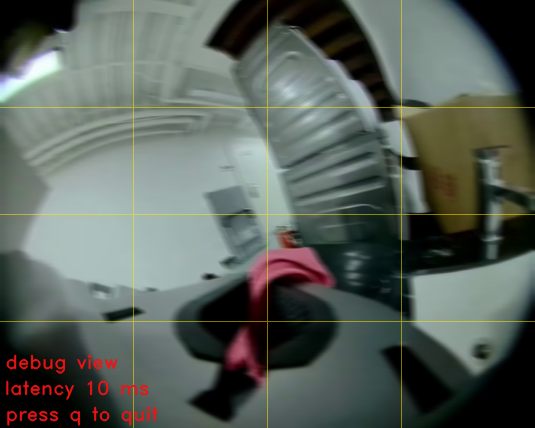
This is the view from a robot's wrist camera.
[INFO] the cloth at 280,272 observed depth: 85 mm
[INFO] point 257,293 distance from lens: 87 mm
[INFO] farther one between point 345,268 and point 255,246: point 255,246
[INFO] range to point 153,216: 1327 mm
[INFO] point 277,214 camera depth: 2702 mm
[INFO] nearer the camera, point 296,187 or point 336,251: point 336,251
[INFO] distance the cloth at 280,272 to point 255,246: 1947 mm
